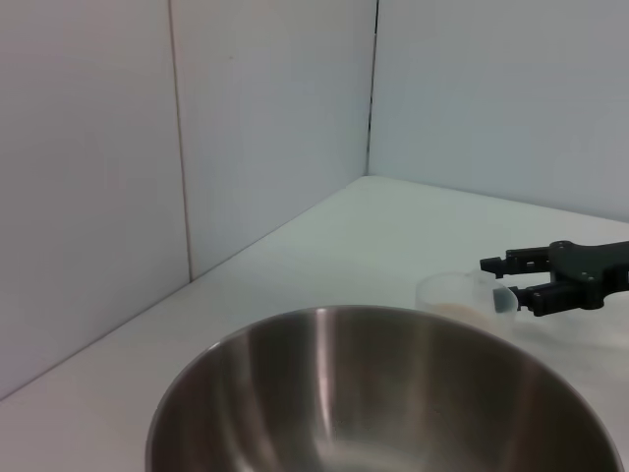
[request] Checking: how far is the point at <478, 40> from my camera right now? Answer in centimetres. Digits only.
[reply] 75.3
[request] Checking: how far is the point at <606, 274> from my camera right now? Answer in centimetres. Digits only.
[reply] 45.0
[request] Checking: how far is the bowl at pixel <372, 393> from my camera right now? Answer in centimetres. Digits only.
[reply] 39.9
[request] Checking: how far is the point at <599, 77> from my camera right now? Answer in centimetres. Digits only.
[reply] 70.3
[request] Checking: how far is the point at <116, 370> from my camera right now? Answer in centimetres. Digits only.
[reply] 47.1
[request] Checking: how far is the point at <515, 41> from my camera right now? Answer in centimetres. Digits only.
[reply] 73.2
